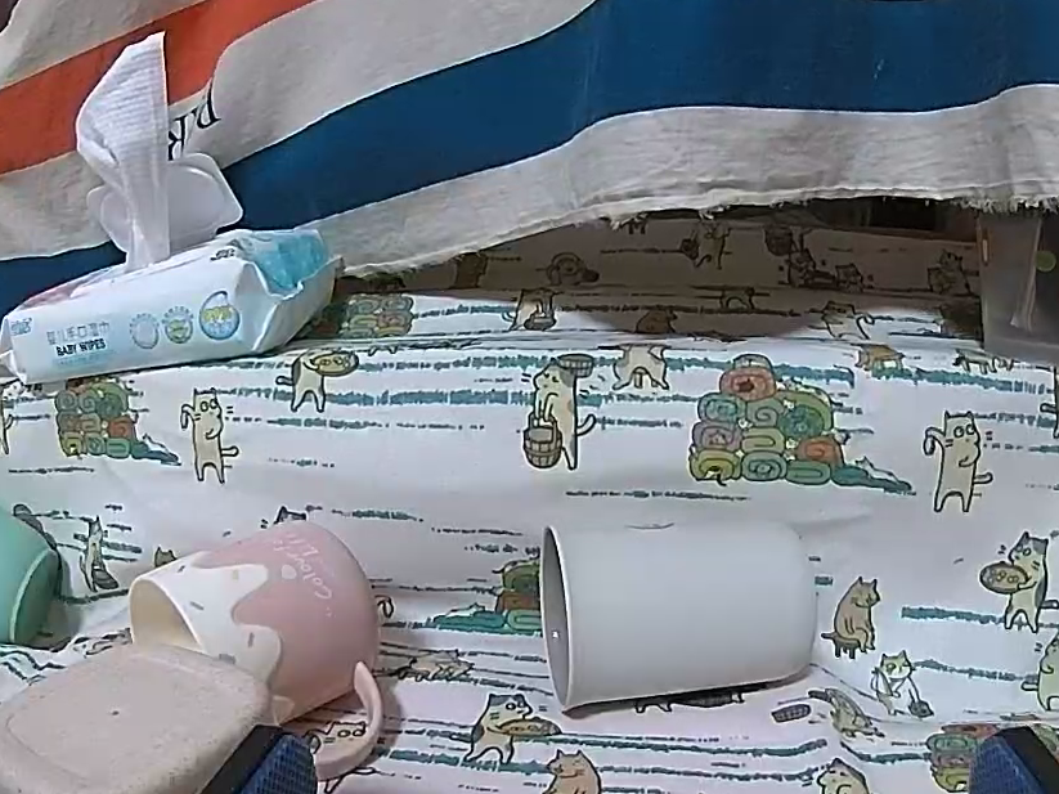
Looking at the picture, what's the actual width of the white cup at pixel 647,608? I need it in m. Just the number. 0.072
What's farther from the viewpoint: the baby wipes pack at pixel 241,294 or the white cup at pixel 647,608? baby wipes pack
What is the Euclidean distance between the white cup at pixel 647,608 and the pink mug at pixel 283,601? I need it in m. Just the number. 0.147
